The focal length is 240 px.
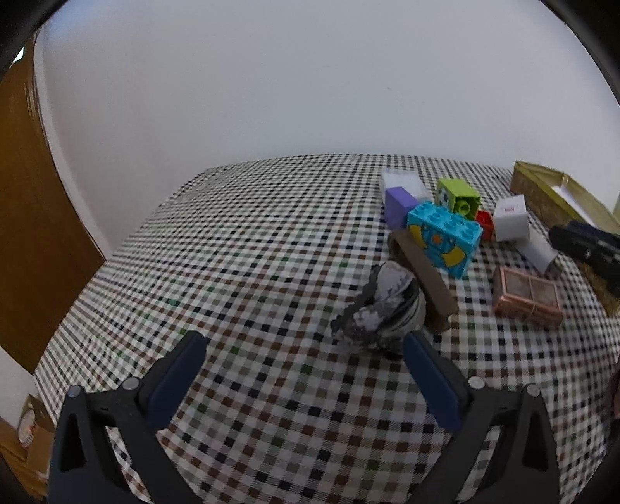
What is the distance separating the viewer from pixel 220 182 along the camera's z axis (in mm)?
447

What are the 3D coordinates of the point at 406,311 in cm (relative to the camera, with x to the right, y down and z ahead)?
(6.6, 3.3, 14.4)

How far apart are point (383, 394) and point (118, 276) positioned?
37.1 cm

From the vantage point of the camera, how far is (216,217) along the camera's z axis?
0.335 meters

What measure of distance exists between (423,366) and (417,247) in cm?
13.5

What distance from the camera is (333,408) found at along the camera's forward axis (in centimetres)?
13.1

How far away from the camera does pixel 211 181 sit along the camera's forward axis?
0.466m

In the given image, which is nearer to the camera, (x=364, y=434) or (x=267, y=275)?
(x=364, y=434)

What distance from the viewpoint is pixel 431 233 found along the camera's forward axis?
7.47 inches

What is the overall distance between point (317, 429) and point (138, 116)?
34.21 inches

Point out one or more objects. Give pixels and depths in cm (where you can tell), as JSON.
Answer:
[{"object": "red brick", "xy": [485, 224]}, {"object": "brown bar", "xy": [422, 271], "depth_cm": 17.4}, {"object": "brown door", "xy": [27, 232]}, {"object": "white box", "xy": [510, 218]}, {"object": "copper case", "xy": [527, 296]}, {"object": "green brick", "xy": [457, 196], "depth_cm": 18.5}]

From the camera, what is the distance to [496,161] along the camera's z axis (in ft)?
1.155

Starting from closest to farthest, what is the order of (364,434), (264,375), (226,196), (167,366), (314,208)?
(167,366)
(364,434)
(264,375)
(314,208)
(226,196)

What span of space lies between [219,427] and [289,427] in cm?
5.0

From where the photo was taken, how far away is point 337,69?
0.345m

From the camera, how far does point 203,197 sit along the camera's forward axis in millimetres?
404

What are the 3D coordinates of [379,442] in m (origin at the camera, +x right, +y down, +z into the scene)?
(0.045, 0.110, 0.108)

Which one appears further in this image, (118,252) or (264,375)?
(118,252)
